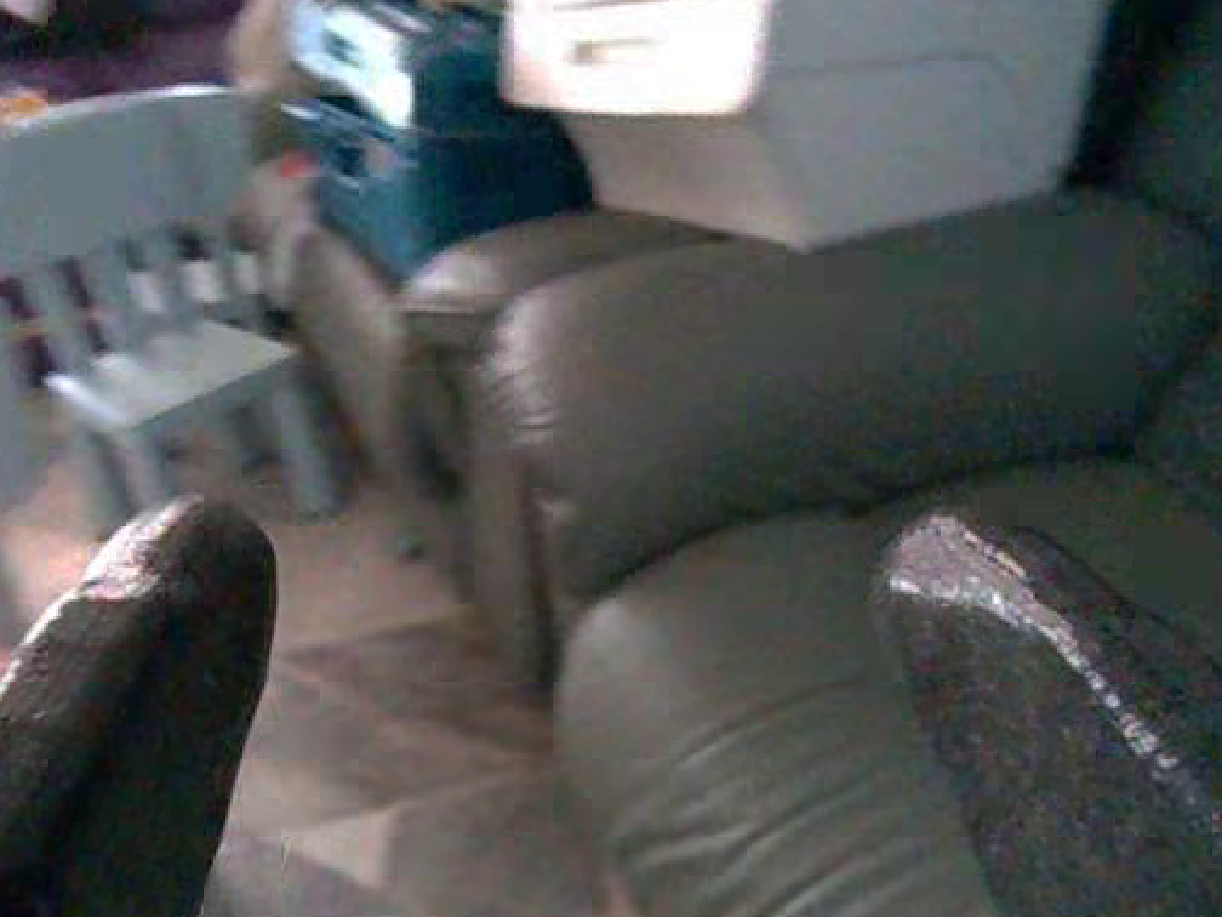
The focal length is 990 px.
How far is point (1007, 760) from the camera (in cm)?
8.1
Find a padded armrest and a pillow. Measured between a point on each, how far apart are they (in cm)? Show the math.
Padded armrest: at (452, 304), depth ~ 89.5 cm
Pillow: at (1121, 777), depth ~ 6.7 cm
Offset in the image plane ~ 21.3 cm
Depth offset = 89.5 - 6.7 = 82.8 cm
Distance = sqrt(offset in the image plane**2 + depth offset**2) = sqrt(21.3**2 + 82.8**2) = 85.5 cm
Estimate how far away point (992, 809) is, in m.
0.084
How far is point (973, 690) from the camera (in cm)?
8.3
